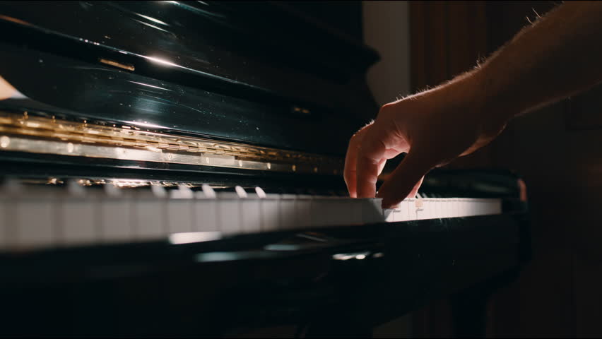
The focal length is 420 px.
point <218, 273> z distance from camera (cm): 35
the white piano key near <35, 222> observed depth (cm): 29
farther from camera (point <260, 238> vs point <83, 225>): point <260, 238>
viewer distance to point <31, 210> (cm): 29
